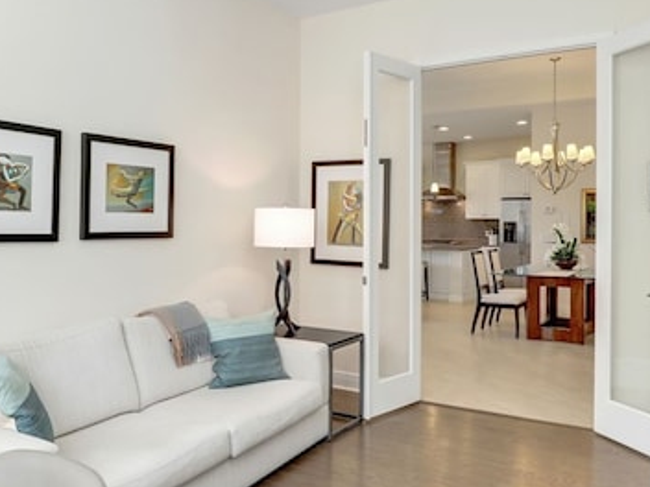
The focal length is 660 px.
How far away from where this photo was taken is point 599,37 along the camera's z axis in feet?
13.8

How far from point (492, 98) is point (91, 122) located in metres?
5.78

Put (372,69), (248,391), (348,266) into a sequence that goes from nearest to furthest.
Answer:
(248,391)
(372,69)
(348,266)

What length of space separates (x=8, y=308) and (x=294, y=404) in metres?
1.51

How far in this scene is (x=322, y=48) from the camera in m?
5.25

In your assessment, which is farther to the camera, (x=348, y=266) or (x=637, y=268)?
(x=348, y=266)

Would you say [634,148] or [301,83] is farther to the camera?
[301,83]

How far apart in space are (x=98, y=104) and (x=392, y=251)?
7.39 feet

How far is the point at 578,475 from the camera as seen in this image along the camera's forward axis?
3571mm

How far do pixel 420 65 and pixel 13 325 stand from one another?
10.7 ft

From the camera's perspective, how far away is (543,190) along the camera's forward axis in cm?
941

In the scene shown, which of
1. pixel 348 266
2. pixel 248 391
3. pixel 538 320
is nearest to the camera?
pixel 248 391

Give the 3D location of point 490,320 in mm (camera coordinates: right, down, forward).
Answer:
(2120, 989, 8774)

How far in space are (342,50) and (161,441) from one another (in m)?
3.51

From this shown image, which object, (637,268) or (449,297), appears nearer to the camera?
(637,268)

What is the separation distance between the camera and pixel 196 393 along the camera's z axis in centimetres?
348

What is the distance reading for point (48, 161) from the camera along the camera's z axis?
125 inches

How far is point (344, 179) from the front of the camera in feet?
16.8

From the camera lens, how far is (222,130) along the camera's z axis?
4446 mm

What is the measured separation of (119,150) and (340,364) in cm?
247

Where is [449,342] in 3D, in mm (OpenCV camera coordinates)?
(1341, 1074, 7350)

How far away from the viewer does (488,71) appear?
6.89 meters

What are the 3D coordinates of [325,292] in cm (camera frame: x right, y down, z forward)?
(0, 39, 526)
